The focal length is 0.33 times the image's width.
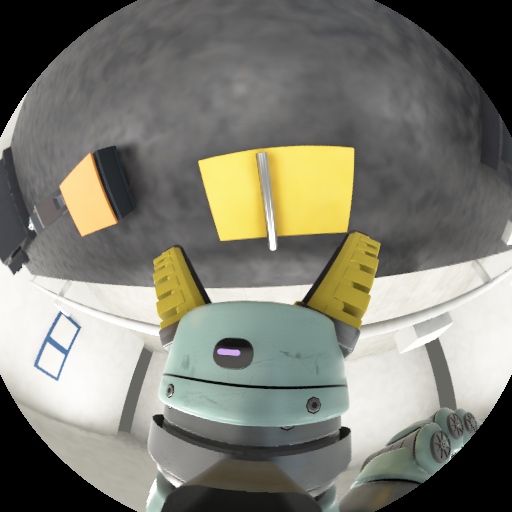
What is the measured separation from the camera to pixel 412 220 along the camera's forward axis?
0.738 feet

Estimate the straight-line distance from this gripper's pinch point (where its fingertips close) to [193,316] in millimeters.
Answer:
77

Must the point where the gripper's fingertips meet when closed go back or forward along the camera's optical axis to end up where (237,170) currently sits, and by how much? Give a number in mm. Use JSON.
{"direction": "forward", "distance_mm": 94}

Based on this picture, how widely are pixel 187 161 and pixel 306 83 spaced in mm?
199

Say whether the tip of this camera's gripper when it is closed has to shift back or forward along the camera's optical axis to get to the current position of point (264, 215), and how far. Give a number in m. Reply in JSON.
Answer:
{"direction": "forward", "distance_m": 0.124}

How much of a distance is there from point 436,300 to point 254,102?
3.966 meters

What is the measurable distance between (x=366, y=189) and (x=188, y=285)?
0.884 ft

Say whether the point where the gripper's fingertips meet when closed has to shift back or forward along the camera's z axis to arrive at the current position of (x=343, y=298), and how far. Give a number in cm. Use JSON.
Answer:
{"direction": "back", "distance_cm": 5.8}

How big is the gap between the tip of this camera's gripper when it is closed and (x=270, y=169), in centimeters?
14.7

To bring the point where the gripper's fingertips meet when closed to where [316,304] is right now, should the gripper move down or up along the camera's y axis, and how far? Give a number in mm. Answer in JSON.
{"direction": "down", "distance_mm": 20}

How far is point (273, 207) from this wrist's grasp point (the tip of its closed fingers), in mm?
133

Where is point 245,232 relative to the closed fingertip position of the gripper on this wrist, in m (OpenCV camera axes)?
(-0.022, -0.037, 0.157)

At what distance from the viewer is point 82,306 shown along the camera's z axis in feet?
1.199

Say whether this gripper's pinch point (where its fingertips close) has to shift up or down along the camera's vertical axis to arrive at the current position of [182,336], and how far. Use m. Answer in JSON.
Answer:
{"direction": "down", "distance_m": 0.026}

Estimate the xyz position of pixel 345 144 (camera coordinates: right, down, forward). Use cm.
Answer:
(12.2, -15.2, 17.4)

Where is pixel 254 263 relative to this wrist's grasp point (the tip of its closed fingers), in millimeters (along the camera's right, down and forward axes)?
(-8, 16, 204)

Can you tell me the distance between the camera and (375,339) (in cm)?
266.6

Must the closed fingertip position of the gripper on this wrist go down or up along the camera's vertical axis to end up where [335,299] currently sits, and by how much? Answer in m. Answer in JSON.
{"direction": "down", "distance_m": 0.019}

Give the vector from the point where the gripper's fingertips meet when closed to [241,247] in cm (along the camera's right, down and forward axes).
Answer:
(-3.1, -1.4, 18.2)

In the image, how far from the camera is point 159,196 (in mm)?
244
